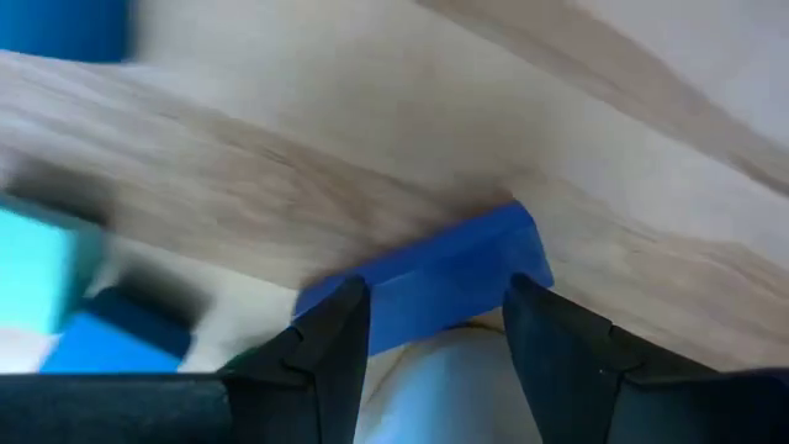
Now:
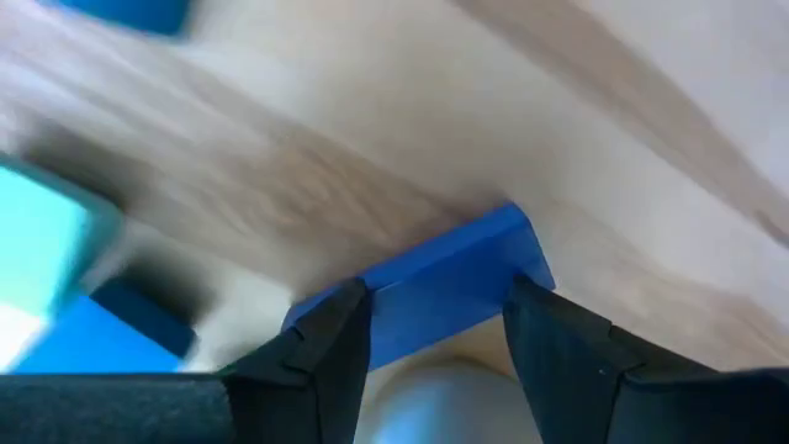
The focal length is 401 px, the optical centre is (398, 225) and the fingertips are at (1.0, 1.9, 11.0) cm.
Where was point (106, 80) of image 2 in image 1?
[62, 107]
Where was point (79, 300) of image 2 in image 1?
[79, 316]
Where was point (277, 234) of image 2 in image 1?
[262, 237]
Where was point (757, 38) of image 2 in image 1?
out of view
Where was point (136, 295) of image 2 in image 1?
[132, 305]
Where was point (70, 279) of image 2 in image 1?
[68, 297]
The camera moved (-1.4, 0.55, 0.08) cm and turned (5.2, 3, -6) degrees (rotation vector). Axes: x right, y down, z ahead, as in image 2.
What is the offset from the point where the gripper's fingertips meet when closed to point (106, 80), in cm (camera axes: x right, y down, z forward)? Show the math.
Same point in image 1: (62, 107)
Lens distortion: small
Without the rotation = (62, 107) rotated by (-5.2, -3, 6) degrees = (47, 105)
Shift in x = 47 - 106 = -59 px
Pixels from centre = 47 - 398 = -351 px
Depth = (focal length * move right - pixels from centre * move ahead) / shift = (401 * (-1.4) - (-351) * 0.08) / (-59) = (-561.4 - (-28.08)) / (-59) = -533.32 / (-59) = 9.0 cm
Right of the camera = (x - centre x) * depth / focal length = (106 - 398) * 9.0 / 401 = -6.6 cm
Down from the camera = (y - centre y) * depth / focal length = (80 - 225) * 9.0 / 401 = -3.3 cm
From the fingertips = (right, down, depth) - fingertips = (-6.6, -3.3, 9.0) - (1.0, 1.9, 11.0) = (-7.6, -5.2, -2.0) cm
Between the fingers? no
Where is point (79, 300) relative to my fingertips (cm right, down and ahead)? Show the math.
Same point in image 1: (79, 316)
Lens distortion: small
Without the rotation = (79, 316) rotated by (-5.2, -3, 6) degrees = (25, 323)
Shift in x = 25 - 79 = -54 px
Pixels from centre = 25 - 398 = -373 px
Depth = (focal length * move right - pixels from centre * move ahead) / shift = (401 * (-1.4) - (-373) * 0.08) / (-54) = (-561.4 - (-29.84)) / (-54) = -531.56 / (-54) = 9.8 cm
Right of the camera = (x - centre x) * depth / focal length = (79 - 398) * 9.8 / 401 = -7.8 cm
Down from the camera = (y - centre y) * depth / focal length = (300 - 225) * 9.8 / 401 = 1.8 cm
From the fingertips = (right, down, depth) - fingertips = (-7.8, 1.8, 9.8) - (1.0, 1.9, 11.0) = (-8.8, -0.1, -1.2) cm
Between the fingers? no
